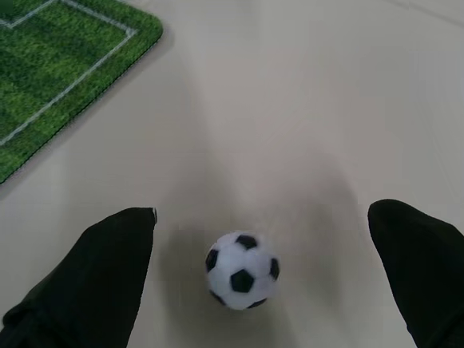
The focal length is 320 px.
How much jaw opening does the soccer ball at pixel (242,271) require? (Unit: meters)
0.021 meters
